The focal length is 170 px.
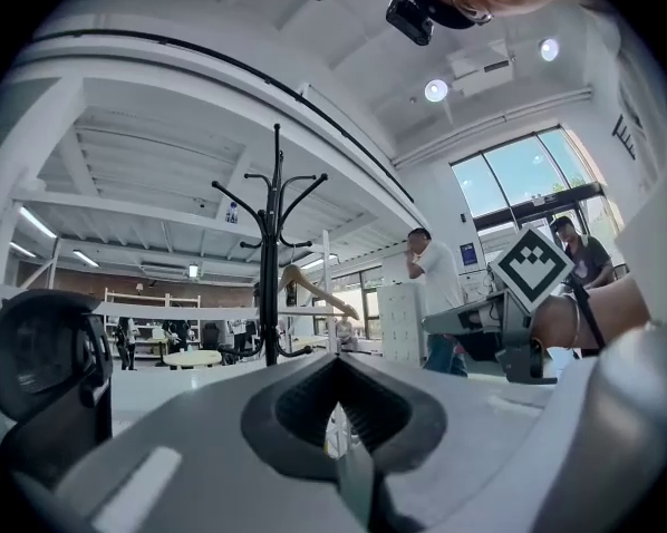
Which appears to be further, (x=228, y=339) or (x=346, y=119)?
(x=228, y=339)

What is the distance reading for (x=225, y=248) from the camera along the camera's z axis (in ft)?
3.354

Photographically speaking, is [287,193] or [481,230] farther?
[481,230]

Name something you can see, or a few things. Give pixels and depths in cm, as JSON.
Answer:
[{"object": "rack", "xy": [270, 287], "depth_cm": 44.1}]

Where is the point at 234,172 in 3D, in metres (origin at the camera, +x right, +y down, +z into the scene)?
(-0.908, -0.870, 1.305)

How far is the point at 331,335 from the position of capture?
3.405 ft

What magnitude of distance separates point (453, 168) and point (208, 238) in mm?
4947

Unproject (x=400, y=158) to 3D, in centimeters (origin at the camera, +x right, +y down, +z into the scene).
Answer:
(165.6, -265.8, 357.4)

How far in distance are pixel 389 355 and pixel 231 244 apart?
12.431ft

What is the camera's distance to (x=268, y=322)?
41.9cm

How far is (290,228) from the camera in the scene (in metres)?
2.861

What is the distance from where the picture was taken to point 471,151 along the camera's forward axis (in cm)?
289.7

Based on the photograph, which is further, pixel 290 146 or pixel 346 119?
pixel 346 119

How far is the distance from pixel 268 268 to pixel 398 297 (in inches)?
138.24

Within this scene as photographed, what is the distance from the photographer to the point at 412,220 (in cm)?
269.8

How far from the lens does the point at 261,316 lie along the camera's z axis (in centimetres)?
42.5

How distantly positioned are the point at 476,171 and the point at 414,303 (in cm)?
349.2

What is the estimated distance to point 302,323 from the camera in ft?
18.013
